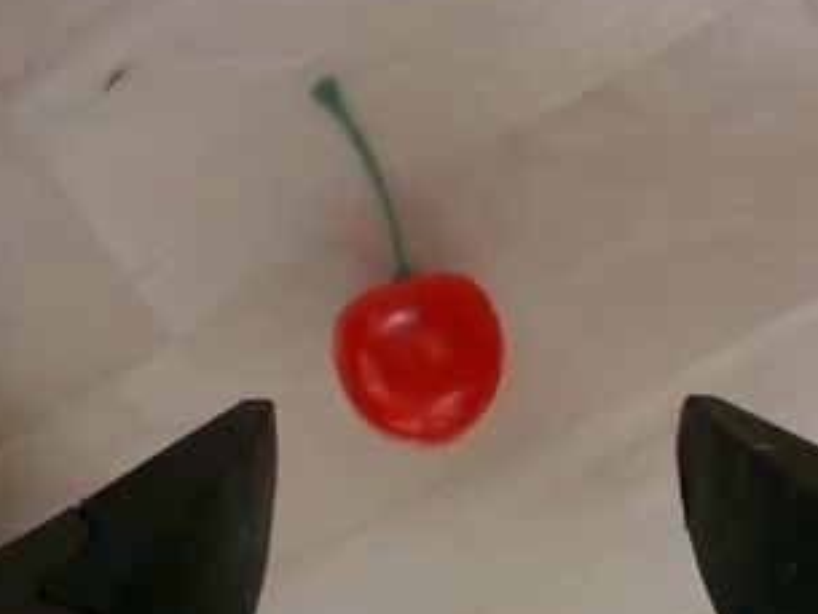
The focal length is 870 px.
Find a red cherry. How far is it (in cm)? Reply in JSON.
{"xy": [417, 339], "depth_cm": 12.7}
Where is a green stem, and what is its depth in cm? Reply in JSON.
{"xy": [328, 95], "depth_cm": 13.0}
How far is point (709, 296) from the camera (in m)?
0.14
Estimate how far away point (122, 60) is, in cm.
13.0
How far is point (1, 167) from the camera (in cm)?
13.6
